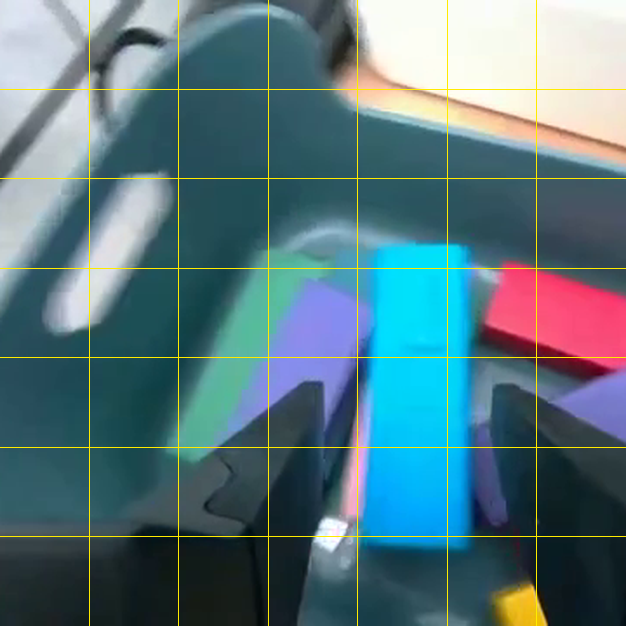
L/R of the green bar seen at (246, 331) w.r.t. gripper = left
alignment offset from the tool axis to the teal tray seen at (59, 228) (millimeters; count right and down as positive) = (-77, -31)
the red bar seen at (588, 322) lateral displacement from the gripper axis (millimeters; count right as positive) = 57
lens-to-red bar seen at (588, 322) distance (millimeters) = 163
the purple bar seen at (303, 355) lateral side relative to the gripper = left
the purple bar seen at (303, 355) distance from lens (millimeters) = 152
